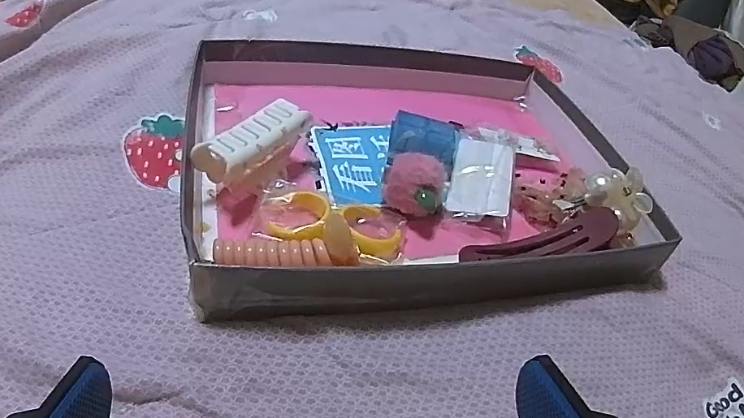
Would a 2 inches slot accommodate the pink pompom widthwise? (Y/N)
Y.
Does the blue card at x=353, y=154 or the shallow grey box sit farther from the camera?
blue card
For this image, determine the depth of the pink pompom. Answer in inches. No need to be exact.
11
